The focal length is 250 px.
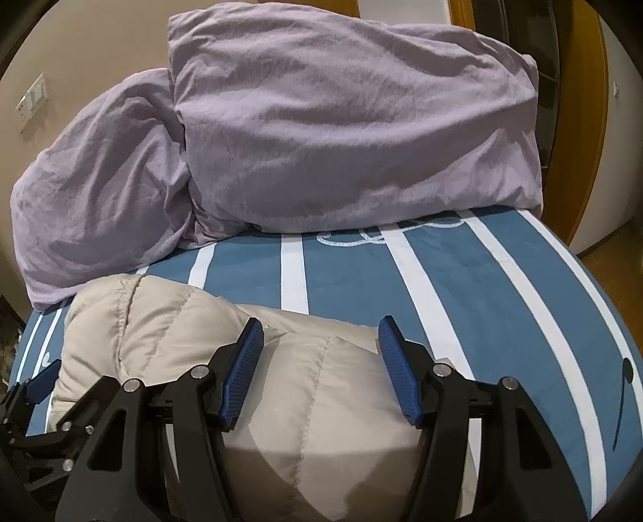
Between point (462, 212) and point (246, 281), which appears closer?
point (246, 281)

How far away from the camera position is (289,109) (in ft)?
0.739

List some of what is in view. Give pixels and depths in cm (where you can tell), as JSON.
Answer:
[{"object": "wooden floor", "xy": [619, 273]}, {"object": "striped sheet", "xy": [502, 301], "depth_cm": 20.5}, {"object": "jacket", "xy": [169, 321], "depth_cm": 11.0}]

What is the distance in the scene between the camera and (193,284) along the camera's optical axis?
28.8cm

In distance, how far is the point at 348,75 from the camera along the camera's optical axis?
0.215m

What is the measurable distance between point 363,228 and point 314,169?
0.105m

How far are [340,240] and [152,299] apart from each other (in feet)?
0.771

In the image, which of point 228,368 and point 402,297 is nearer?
point 228,368

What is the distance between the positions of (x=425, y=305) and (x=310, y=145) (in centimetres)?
19.9

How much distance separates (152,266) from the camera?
1.091 ft

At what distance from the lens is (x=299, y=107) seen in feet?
0.736

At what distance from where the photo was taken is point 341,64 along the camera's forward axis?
21.0 cm

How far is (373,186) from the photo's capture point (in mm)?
277

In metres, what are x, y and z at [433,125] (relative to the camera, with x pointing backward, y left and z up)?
(-0.244, -0.136, 0.164)

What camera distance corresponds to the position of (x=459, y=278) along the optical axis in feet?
0.781

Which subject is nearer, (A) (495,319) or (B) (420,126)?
(A) (495,319)

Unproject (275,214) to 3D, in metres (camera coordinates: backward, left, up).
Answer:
(-0.300, 0.056, 0.058)

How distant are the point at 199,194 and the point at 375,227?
24.7cm
